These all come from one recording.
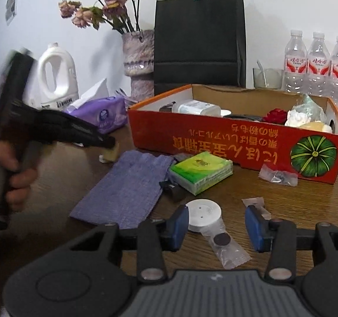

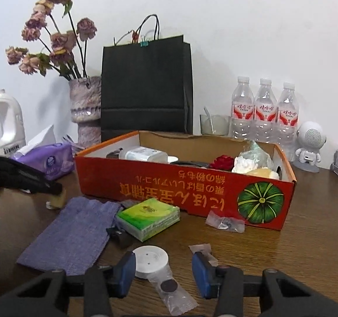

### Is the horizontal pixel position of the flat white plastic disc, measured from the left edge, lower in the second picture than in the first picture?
yes

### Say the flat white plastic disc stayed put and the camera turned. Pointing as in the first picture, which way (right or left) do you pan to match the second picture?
right

